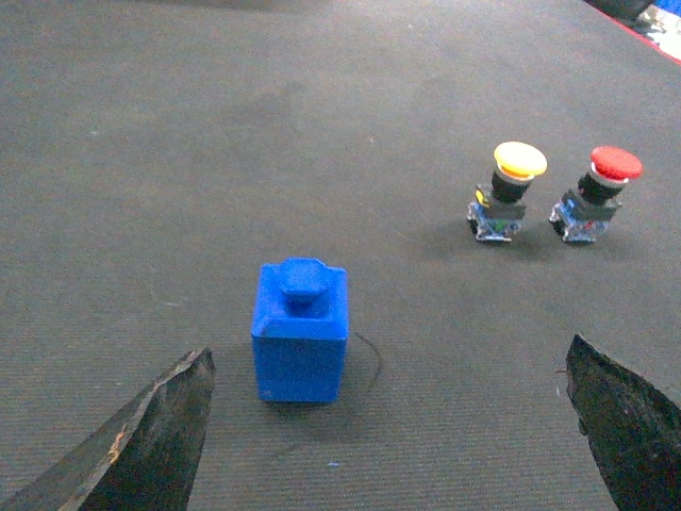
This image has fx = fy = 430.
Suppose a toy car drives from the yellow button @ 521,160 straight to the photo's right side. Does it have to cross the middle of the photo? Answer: No.
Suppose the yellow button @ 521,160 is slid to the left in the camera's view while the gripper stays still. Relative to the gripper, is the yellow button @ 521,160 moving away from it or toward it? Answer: Toward it.
